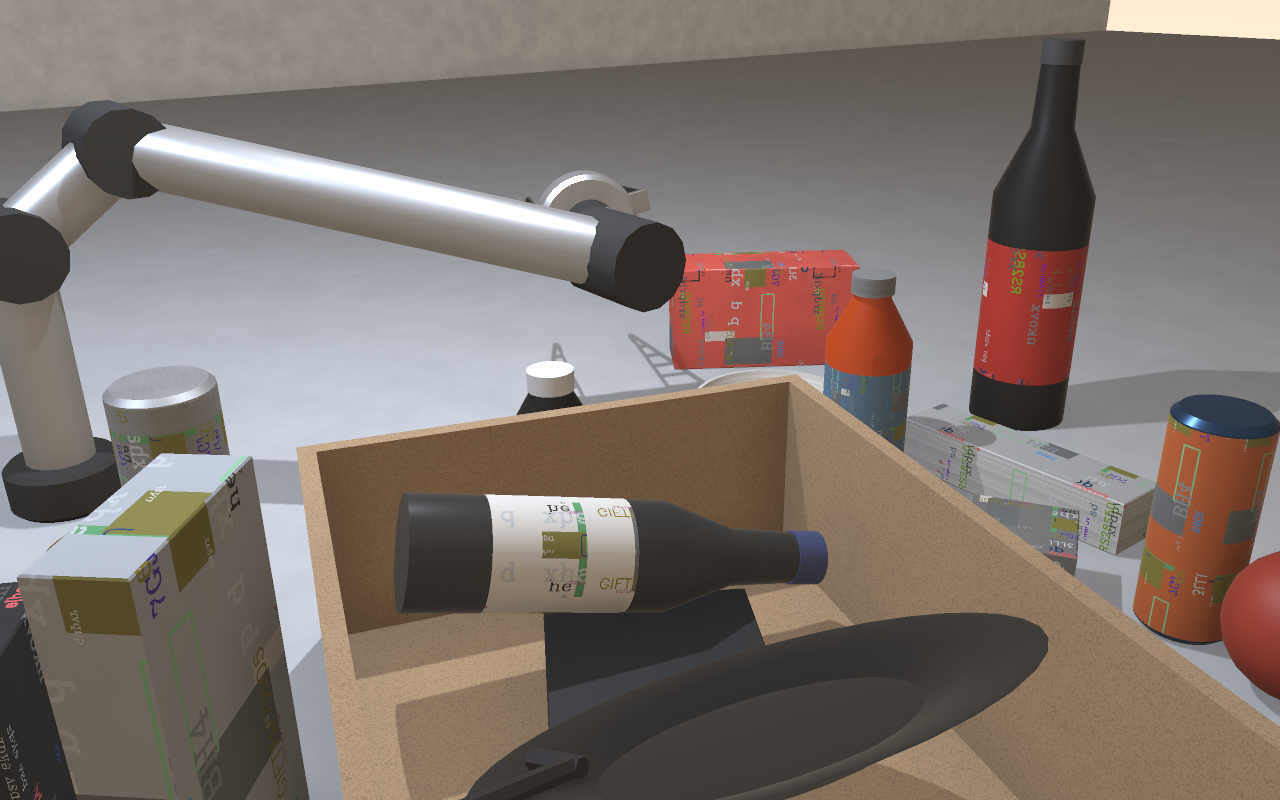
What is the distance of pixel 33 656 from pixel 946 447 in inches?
23.13

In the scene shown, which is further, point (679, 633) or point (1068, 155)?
point (1068, 155)

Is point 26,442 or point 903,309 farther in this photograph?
point 903,309

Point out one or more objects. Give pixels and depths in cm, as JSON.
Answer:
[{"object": "can", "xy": [1203, 513], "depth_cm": 57.2}, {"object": "plate", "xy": [789, 711], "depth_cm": 44.0}]

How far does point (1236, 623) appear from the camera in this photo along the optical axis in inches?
21.57

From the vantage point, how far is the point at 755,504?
0.68 m

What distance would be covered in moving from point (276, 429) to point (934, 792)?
61.7 cm

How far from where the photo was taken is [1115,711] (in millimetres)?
422

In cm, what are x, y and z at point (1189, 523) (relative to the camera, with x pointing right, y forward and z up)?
(29.6, 57.8, -6.6)

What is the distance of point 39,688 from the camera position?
454mm

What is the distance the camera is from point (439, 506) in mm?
525

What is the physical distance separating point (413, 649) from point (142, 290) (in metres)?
0.87

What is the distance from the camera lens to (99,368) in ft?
3.41

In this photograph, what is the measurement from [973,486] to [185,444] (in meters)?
0.53

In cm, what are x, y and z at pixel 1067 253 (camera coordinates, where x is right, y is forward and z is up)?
(32.7, 82.1, 11.2)

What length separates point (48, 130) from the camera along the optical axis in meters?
2.54

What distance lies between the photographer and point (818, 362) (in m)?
1.02

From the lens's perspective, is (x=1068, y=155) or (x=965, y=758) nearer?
(x=965, y=758)
